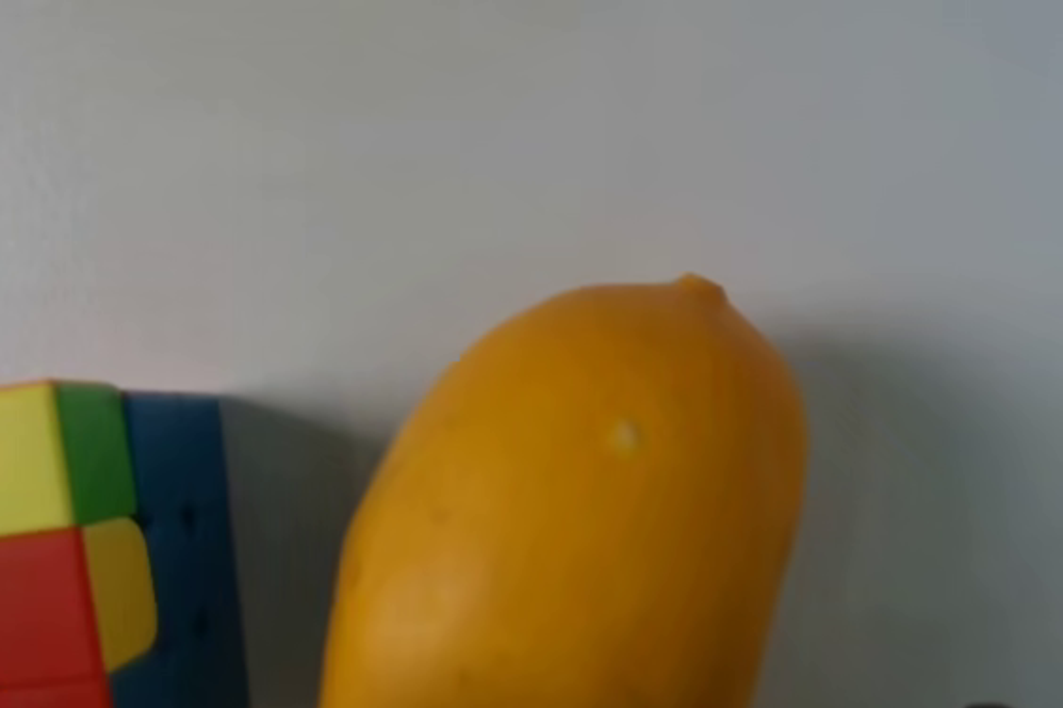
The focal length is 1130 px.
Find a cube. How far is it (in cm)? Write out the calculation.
Location: (27, 460)
Opposite edges: (17, 386), (38, 529)
Size in pixels = sqrt((38 - 17)**2 + (529 - 386)**2) = 145 px
Actual size ~ 1.8 cm
Distance = focal length * actual size / size in pixels = 1130 * 1.8 / 145 = 14.0 cm
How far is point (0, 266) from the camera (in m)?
0.21
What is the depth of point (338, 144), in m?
0.20
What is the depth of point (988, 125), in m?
0.20
